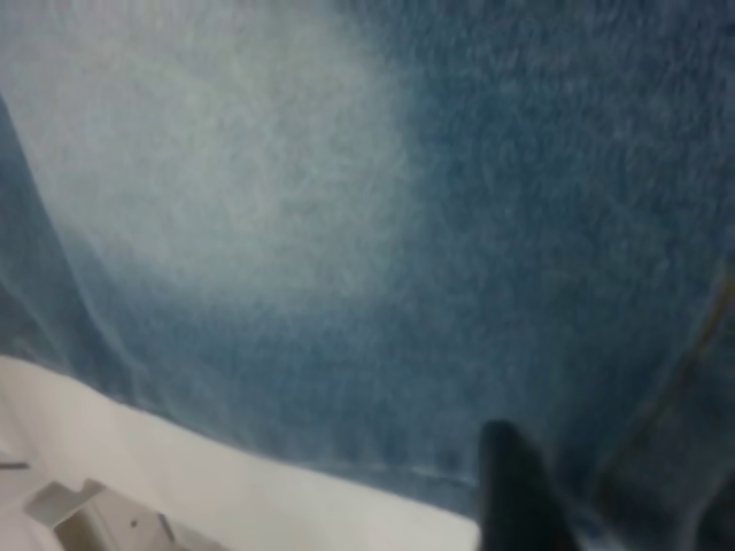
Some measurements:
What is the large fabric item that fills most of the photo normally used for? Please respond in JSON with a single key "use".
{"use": "being worn as clothing"}
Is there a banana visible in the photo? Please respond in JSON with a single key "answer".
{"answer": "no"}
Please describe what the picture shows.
The picture shows a blurry close-up of blue denim with a faded patch, lying on a pale surface, with dark finger-like shapes at the lower right.
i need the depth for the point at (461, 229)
approximately 14.3 centimeters
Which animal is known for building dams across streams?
The beaver is known for building dams across streams.
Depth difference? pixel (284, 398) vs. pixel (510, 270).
approximately 6.8 centimeters
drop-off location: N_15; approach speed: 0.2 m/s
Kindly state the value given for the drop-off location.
The drop-off location is N_15.
